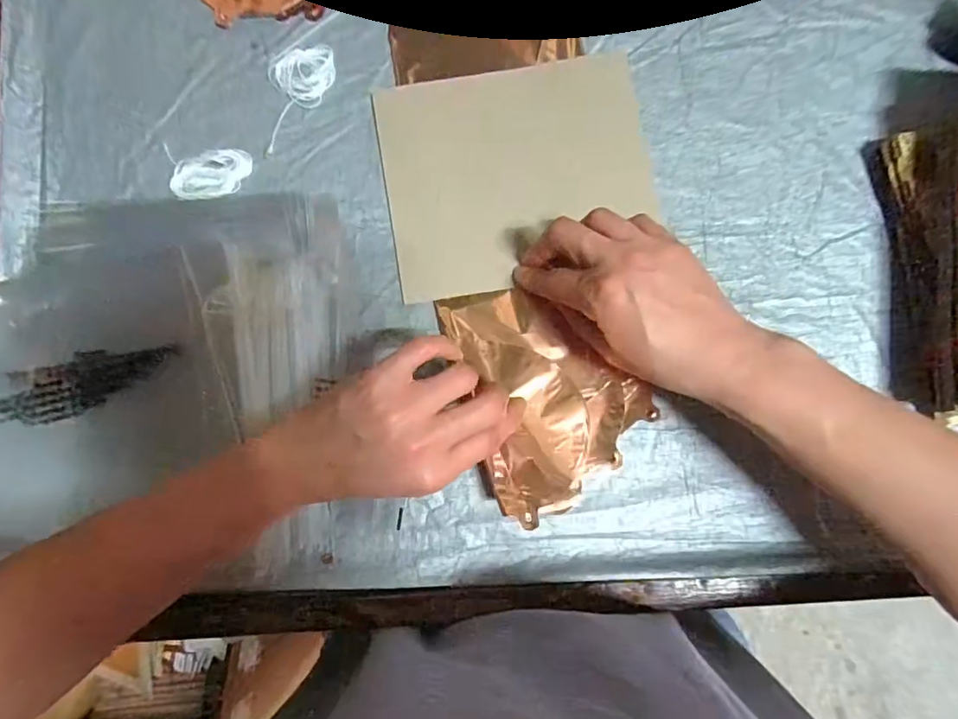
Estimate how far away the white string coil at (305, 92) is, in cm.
38.9
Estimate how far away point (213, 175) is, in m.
0.380
